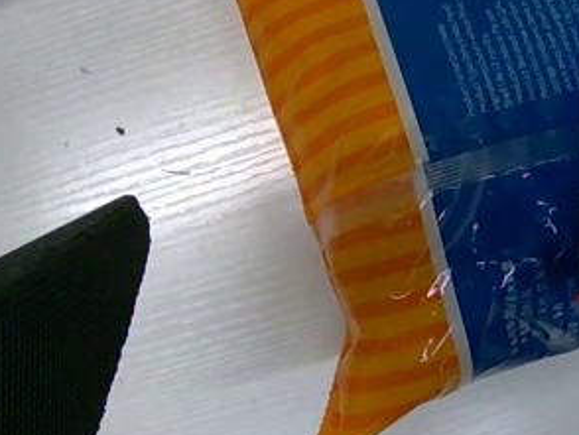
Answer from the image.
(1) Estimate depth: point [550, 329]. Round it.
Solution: 27 centimetres
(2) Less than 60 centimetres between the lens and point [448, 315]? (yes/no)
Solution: yes
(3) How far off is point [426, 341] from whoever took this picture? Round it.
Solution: 26 centimetres
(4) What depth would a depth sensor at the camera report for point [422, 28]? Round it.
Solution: 27 centimetres
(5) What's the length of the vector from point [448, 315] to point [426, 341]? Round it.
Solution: 1 centimetre
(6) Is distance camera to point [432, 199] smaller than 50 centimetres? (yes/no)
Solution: yes
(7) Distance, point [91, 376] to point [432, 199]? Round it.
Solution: 15 centimetres
